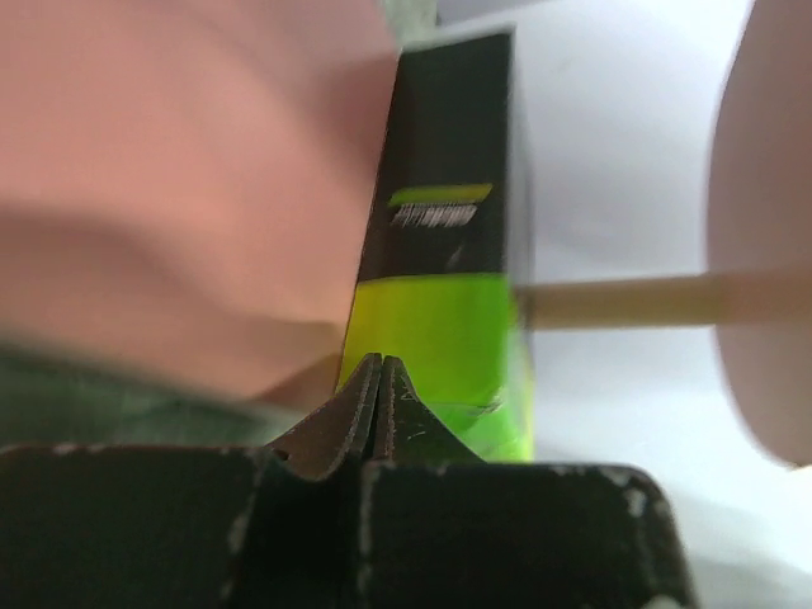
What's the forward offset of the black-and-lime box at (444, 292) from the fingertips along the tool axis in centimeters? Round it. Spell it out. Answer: Four centimetres.
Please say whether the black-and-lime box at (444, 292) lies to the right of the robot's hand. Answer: Yes.
